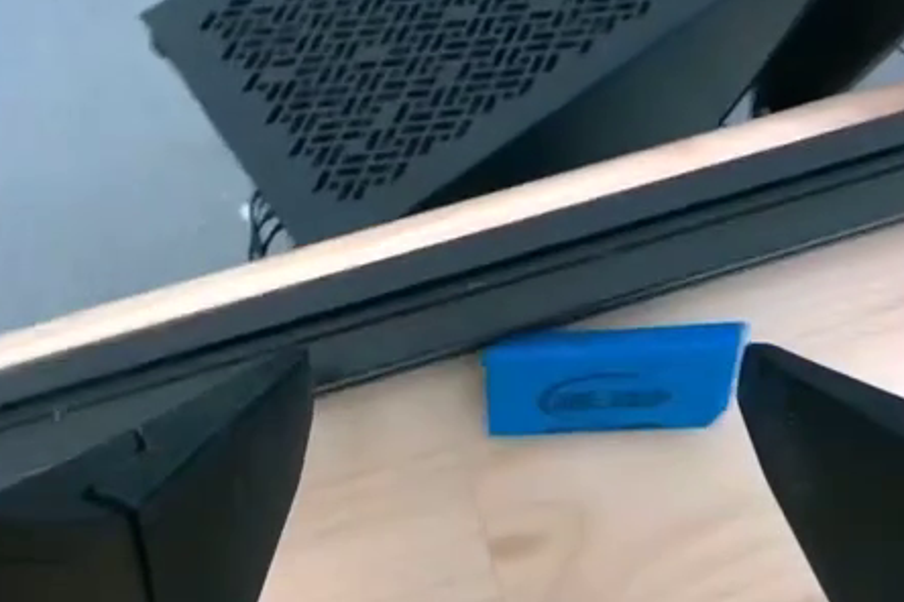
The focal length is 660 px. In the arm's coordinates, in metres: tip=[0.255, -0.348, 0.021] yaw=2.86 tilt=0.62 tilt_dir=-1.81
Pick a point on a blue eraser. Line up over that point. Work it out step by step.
Blue eraser: at (617, 379)
Spot straight below the gripper: (520, 377)
Error right in the image ≈ 0.019 m
Error up in the image ≈ 0.000 m
Image right, in the arm's axes = (cos(yaw), sin(yaw)) = (cos(2.86), sin(2.86)) = (-0.961, 0.278)
Image up, in the arm's axes = (-sin(yaw), cos(yaw)) = (-0.278, -0.961)
Move = error right * image right + error up * image up = 0.019 * (-0.961, 0.278) + 0.000 * (-0.278, -0.961) = (-0.018, 0.005) m
Goal = tip + move = (0.255, -0.348) + (-0.018, 0.005) = (0.237, -0.343) m
Length of the move = sqrt((-0.018)^2 + 0.005^2) = 0.019 m
Lined up before the move (within 0.02 m)? 0.019 < 0.02, so yes
